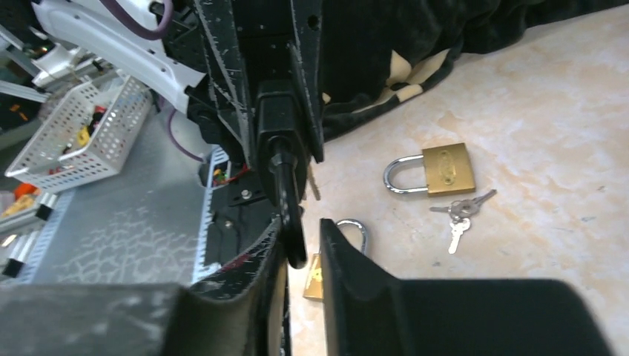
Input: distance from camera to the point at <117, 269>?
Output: It's about 48.1 centimetres away.
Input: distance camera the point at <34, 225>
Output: It's roughly 63.1 centimetres from the lens.
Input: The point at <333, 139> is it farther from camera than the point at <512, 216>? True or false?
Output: True.
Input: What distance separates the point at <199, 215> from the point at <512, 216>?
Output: Looks like 41.3 centimetres.
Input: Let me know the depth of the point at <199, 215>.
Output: It's about 48.8 centimetres away.
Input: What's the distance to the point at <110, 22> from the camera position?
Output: Roughly 37.8 centimetres.
